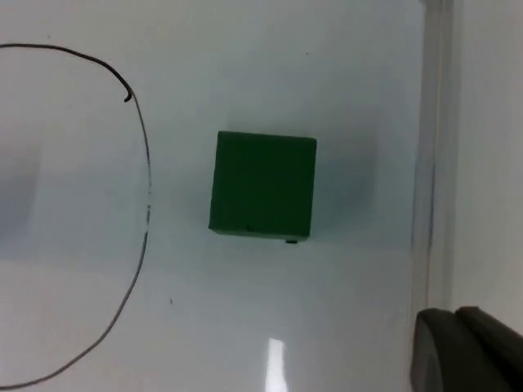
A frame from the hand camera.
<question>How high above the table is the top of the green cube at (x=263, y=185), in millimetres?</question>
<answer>About 52 mm.</answer>
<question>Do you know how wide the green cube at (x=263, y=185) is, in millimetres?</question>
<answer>About 50 mm.</answer>
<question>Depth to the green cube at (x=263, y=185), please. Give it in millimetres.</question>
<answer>About 244 mm.</answer>
